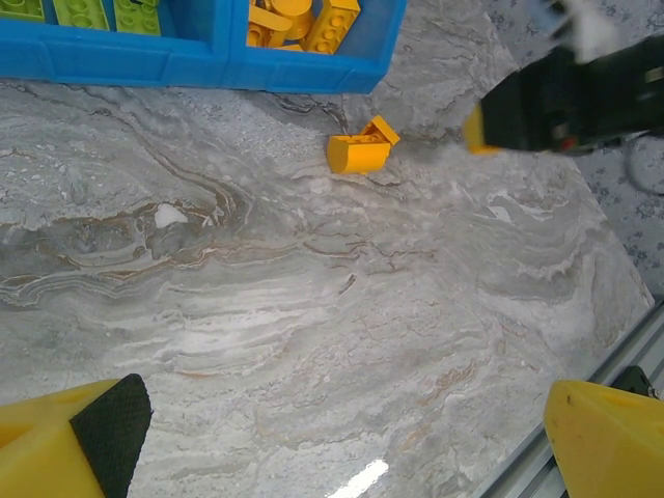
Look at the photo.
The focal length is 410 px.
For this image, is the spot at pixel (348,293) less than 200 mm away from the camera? Nope.
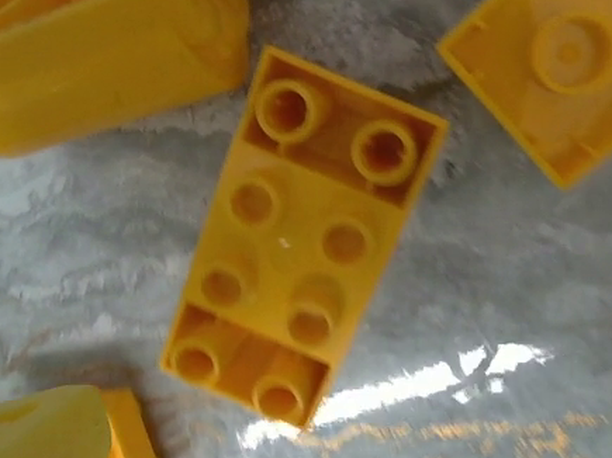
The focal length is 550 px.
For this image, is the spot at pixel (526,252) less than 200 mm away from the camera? Yep.
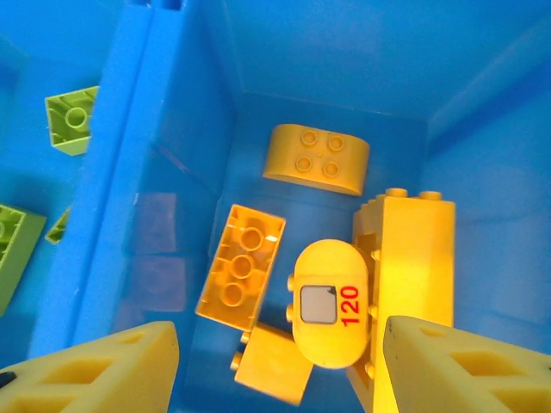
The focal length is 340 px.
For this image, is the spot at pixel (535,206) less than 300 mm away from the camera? Yep.
